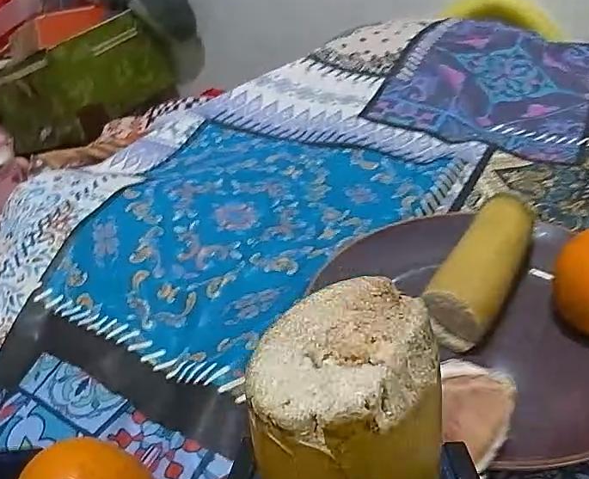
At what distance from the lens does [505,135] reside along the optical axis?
1.455 feet

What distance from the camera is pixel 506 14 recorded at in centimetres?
115.5

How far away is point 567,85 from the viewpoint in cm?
48.5

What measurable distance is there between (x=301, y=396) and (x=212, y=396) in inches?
7.25

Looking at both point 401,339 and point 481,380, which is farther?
point 481,380

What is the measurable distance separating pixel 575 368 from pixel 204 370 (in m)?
0.188

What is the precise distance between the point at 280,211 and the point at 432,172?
0.381 feet

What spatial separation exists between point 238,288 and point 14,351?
163 millimetres

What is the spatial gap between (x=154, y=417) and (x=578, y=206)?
0.304 meters

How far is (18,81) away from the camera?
1.358 meters

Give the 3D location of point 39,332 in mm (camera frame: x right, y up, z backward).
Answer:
(-171, -55, -322)

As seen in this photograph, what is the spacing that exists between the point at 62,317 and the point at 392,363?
0.296m

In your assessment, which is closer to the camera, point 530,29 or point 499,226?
point 499,226

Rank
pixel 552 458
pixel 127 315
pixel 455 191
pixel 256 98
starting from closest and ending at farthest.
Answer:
1. pixel 552 458
2. pixel 127 315
3. pixel 455 191
4. pixel 256 98

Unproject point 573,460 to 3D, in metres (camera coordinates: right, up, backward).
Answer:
(0.101, -0.078, -0.162)

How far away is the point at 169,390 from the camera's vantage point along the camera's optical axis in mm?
266

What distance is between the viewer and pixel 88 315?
325 mm

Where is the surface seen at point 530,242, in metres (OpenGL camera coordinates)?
(0.140, 0.001, -0.295)

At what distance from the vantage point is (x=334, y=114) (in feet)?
1.588

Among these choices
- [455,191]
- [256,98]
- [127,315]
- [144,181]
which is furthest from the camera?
[256,98]

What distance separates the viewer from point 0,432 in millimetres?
261

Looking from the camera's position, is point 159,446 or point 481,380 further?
point 159,446

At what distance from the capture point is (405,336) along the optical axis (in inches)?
3.56
